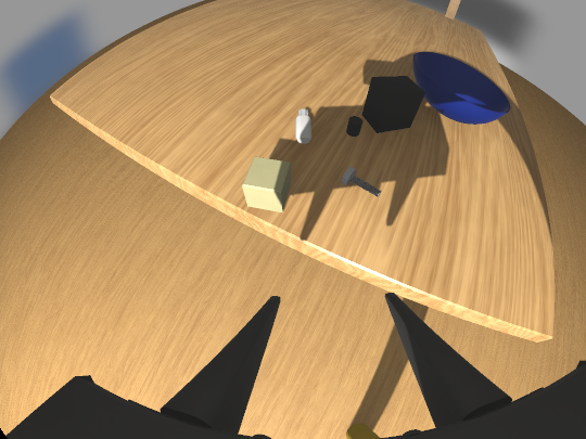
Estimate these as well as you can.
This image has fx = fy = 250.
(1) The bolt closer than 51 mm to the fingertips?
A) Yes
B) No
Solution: B) No
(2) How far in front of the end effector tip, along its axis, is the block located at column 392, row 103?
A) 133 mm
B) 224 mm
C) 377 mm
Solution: A) 133 mm
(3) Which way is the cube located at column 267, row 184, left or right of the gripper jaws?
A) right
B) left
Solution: B) left
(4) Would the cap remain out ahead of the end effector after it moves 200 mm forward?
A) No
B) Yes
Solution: A) No
